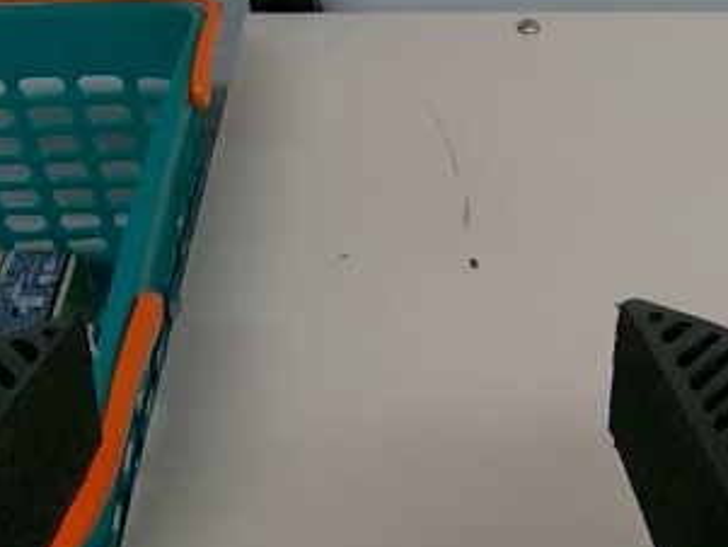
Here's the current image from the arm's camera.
When you look at this picture and think about how far things are from the camera, which would you say is nearer, the spot at (x=305, y=269) or the spot at (x=320, y=114)? Answer in a sentence.
=> Depth-wise, of the spot at (x=305, y=269) and the spot at (x=320, y=114), the nearer is the spot at (x=305, y=269).
The spot at (x=620, y=194) vs the spot at (x=122, y=417): how much deeper into the scene is the first? Measure in mm. Answer in a sentence.
=> Subtracting the depth of the spot at (x=122, y=417) from that of the spot at (x=620, y=194) gives 159 mm.
I want to know how far the spot at (x=569, y=357) is from the camera. Measure in mm. Tell me briefly.
=> The depth at the spot at (x=569, y=357) is 377 mm.
What's the camera's distance to the spot at (x=695, y=61)? Measure in mm. Answer in a sentence.
=> The spot at (x=695, y=61) appears at a camera distance of 525 mm.
Judging from the image, how far is the spot at (x=305, y=269) from the spot at (x=676, y=105)? Measure in mm. Answer in a sentence.
=> The segment joining the spot at (x=305, y=269) and the spot at (x=676, y=105) has a length of 223 mm.
Tell me the distance from the camera to the spot at (x=676, y=105). Measure in mm. Answer in a sentence.
=> In camera coordinates, the spot at (x=676, y=105) has a depth of 496 mm.
